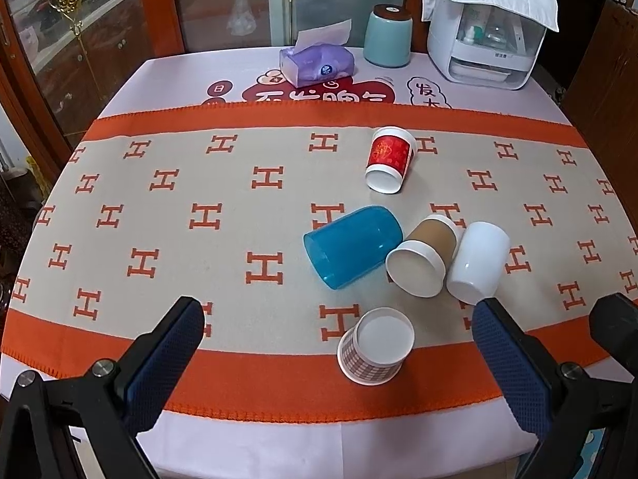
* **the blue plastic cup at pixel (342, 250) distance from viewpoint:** 34 centimeters
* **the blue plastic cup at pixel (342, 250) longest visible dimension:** 11 centimeters
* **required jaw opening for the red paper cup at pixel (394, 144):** 6 centimeters
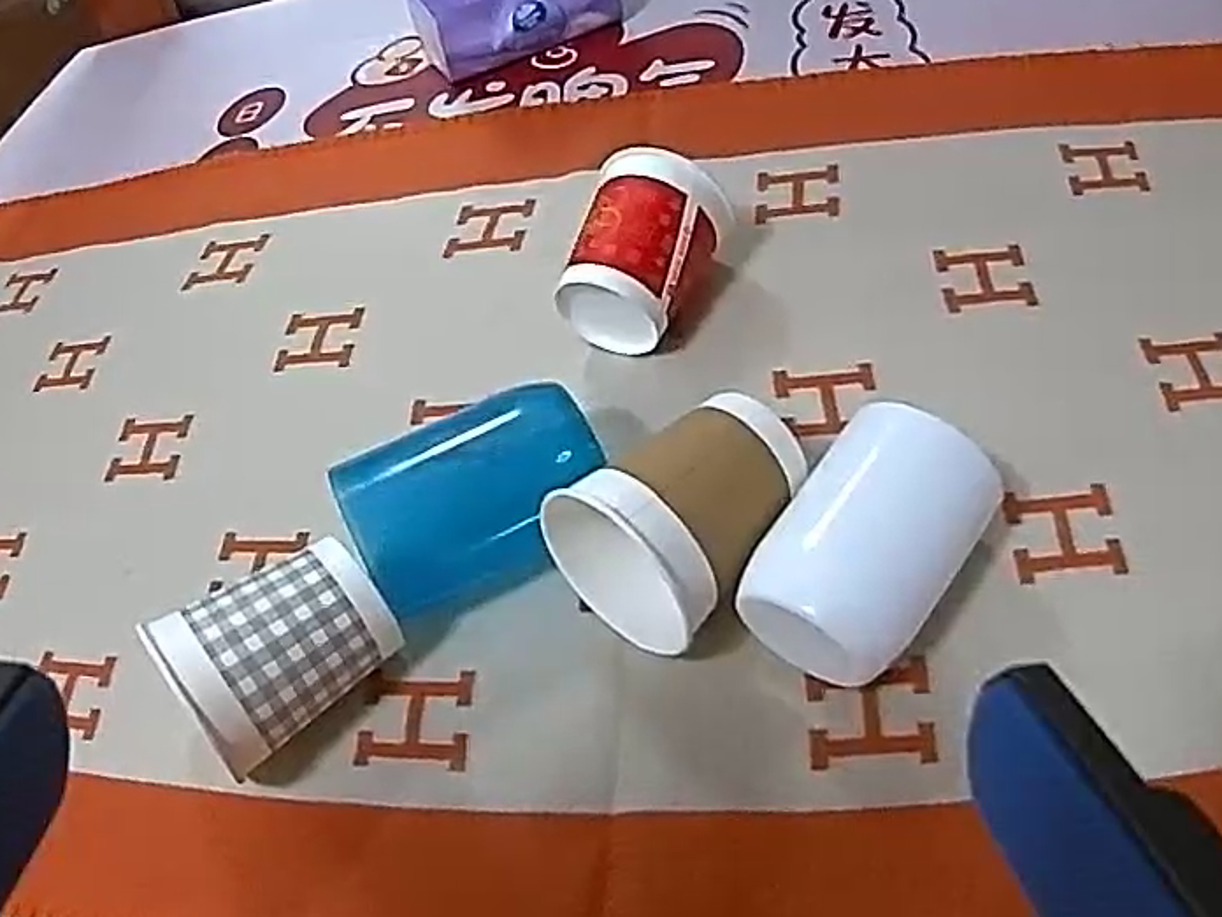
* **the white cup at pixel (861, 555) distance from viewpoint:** 34 centimeters
